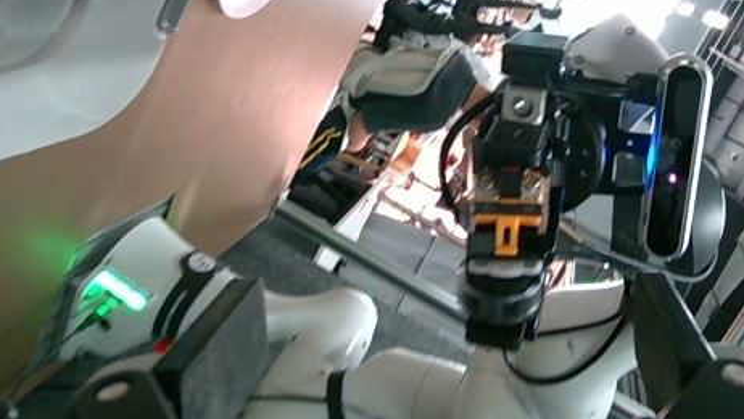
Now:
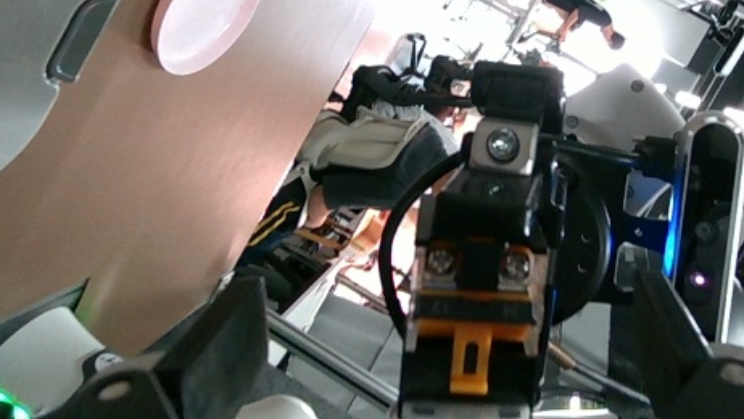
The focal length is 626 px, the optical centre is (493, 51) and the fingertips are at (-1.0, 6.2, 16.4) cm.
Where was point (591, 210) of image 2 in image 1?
[590, 132]
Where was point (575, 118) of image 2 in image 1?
[581, 57]
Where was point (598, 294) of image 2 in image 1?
[597, 188]
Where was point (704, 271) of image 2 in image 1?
[676, 173]
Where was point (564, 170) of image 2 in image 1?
[569, 106]
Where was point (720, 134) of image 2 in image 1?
[688, 74]
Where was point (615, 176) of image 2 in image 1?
[610, 105]
